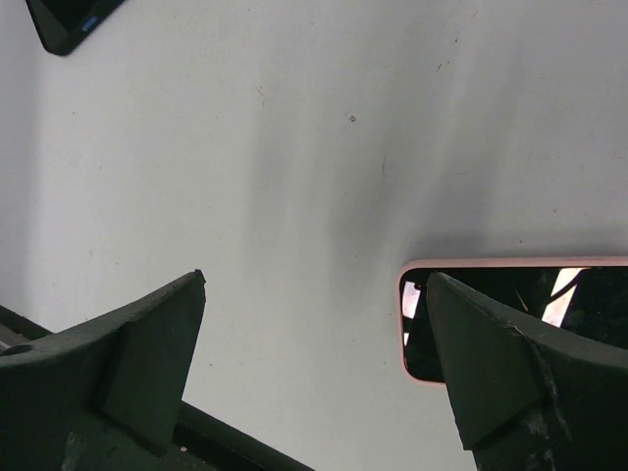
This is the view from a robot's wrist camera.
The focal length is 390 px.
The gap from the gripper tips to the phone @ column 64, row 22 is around 33.5 centimeters.
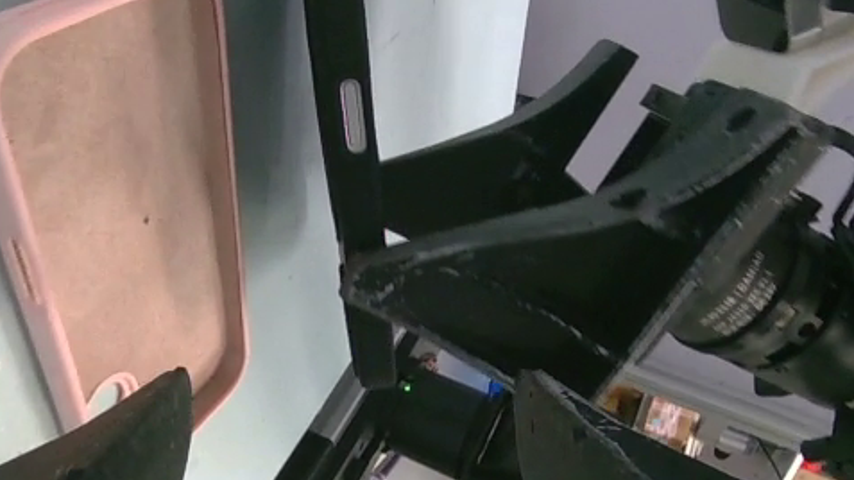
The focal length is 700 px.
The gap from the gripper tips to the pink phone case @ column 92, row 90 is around 9.0 centimeters.
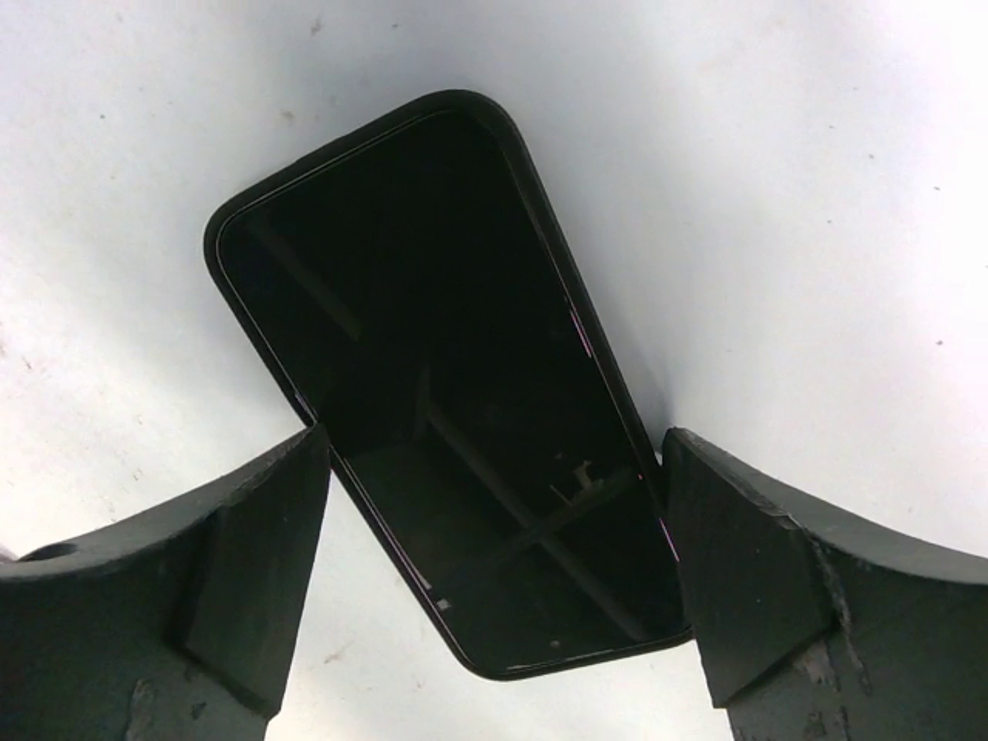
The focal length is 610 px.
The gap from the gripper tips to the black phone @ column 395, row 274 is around 4.7 centimeters.
